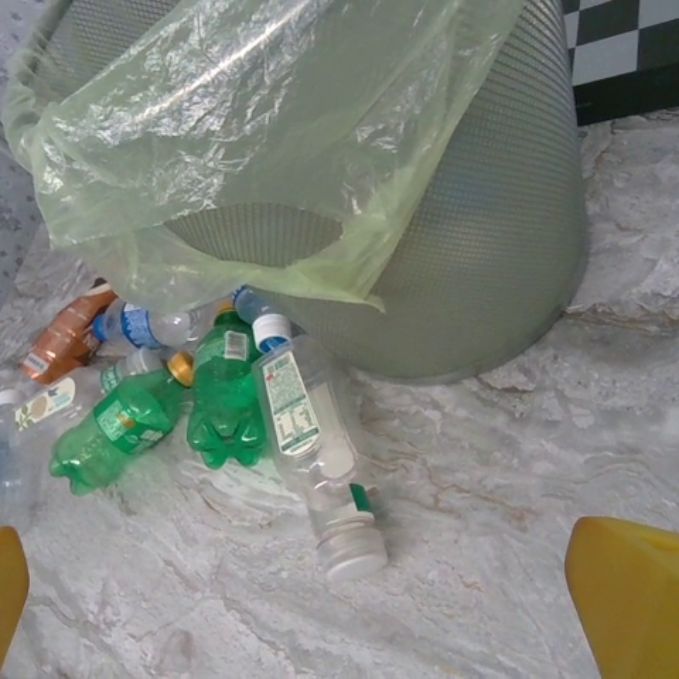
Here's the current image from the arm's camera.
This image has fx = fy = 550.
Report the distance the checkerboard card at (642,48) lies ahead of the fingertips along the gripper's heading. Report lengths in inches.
Approximately 14 inches.
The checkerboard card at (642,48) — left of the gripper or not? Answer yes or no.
No.
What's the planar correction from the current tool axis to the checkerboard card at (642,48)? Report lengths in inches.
Right: 10 inches, then up: 4 inches.
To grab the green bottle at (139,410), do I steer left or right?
Left.
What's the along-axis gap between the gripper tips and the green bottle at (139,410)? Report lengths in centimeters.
Approximately 33 centimeters.
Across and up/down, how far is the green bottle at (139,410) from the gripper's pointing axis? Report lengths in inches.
Left: 5 inches, then down: 7 inches.
